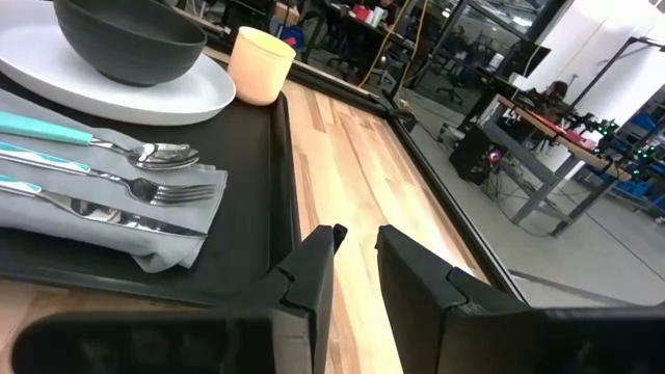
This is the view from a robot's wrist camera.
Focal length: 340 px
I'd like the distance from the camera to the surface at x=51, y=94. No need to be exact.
roughly 30 centimeters
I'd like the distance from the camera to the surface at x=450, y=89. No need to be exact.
roughly 485 centimeters
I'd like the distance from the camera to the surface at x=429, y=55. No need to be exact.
roughly 452 centimeters
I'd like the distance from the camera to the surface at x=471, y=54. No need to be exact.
roughly 450 centimeters
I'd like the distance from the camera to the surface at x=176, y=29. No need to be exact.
roughly 42 centimeters
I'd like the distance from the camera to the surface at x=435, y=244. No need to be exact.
roughly 43 centimeters
